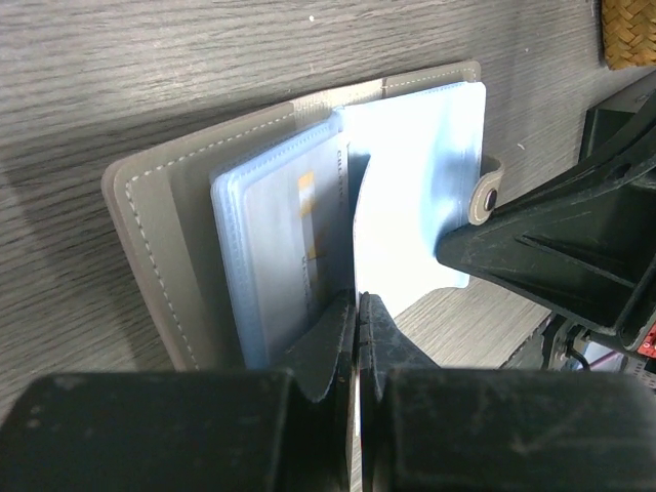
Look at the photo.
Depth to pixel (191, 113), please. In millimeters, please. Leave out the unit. 115
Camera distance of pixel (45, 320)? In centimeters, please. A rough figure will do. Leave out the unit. 11
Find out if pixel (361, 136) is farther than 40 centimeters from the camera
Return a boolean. false
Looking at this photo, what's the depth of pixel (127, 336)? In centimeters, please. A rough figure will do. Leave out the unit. 12
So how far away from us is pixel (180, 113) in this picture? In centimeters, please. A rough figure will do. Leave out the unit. 11
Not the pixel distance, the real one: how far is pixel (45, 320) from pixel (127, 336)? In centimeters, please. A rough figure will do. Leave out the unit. 2
